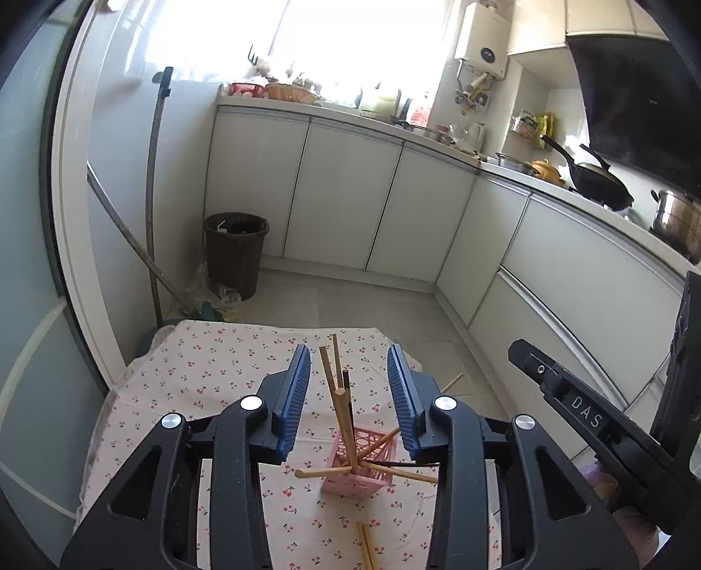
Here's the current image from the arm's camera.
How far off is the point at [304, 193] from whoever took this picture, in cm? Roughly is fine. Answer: About 109 centimetres.
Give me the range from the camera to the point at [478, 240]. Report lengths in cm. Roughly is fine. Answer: About 110 centimetres.
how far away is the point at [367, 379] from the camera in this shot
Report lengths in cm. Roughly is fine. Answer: About 50 centimetres.
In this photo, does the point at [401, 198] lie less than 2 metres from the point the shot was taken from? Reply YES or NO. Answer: YES.
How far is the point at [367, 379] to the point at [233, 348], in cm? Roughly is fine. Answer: About 27 centimetres.
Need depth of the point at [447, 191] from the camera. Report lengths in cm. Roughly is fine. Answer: About 115 centimetres.
